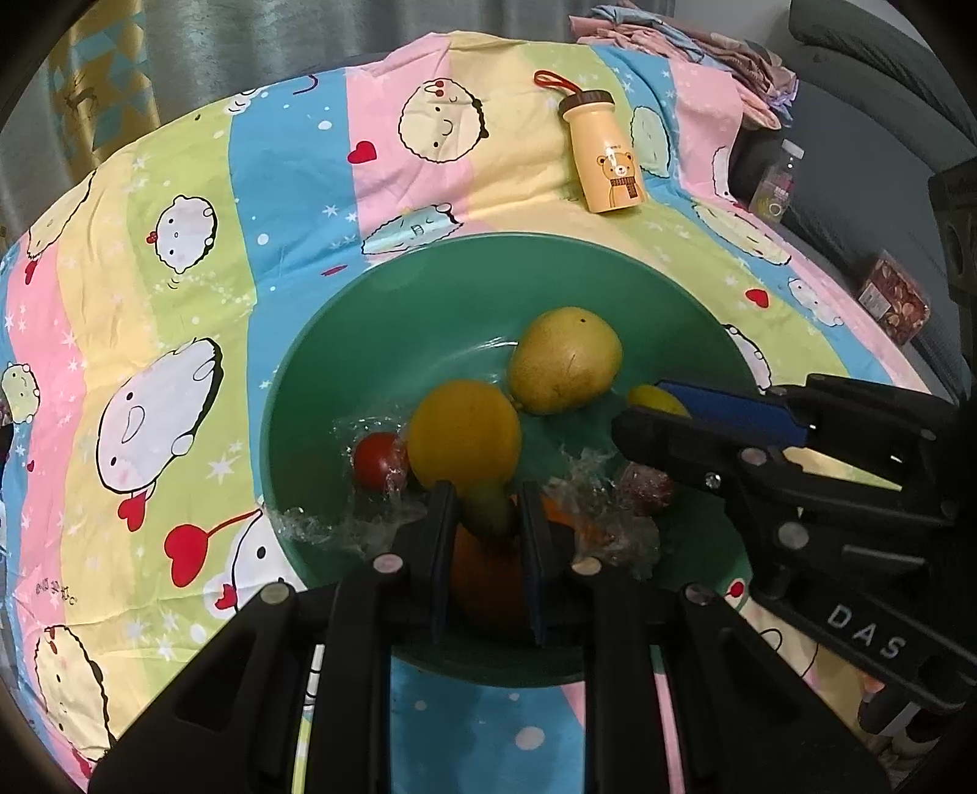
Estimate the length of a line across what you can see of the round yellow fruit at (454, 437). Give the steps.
True size ≈ 5.1 cm
Opposite edges: (407, 451), (518, 420)
Size in the image = √((518 - 407)² + (451 - 420)²) = 115 px
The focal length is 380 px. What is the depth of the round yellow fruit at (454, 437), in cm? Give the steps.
Depth = focal length · true size / size in the image = 380 · 5.1 / 115 = 16.9 cm
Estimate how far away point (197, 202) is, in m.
0.236
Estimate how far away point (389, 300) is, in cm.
18.9
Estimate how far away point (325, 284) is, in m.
0.305
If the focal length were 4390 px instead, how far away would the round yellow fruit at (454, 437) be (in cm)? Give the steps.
Depth = focal length · true size / size in the image = 4390 · 5.1 / 115 = 194.7 cm
